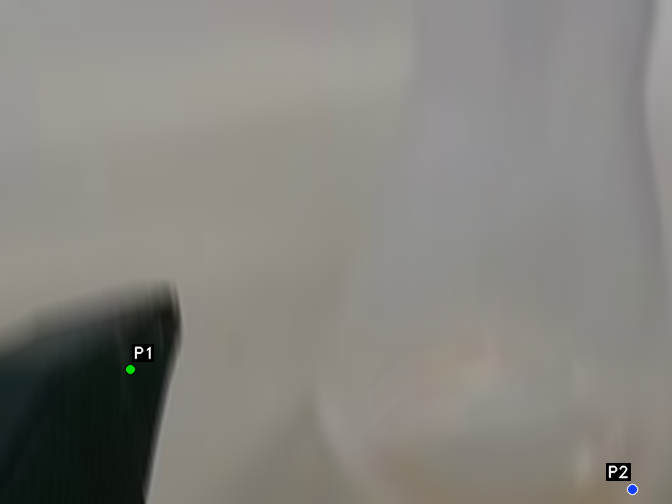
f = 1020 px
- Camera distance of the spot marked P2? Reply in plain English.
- The spot marked P2 sits about 0.206 m away.
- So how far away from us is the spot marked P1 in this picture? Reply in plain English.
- The spot marked P1 sits about 0.090 m away.
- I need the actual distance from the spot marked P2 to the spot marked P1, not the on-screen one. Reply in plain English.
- roughly 0.146 m
